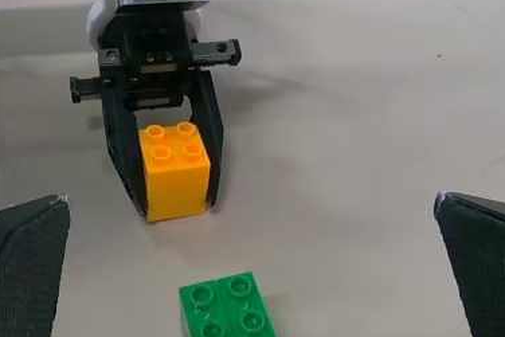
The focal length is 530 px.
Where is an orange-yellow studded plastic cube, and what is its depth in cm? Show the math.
Position in the image: (172, 149)
Edge pixels: (172, 126), (181, 217)
Size in pixels = sqrt((181 - 172)^2 + (217 - 126)^2) = 91 px
True size: about 4.6 cm
Depth = focal length * true size / size in pixels = 530 * 4.6 / 91 = 26.8 cm
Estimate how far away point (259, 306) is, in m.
0.202
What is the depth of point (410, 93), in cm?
34.4
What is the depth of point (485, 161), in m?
0.301
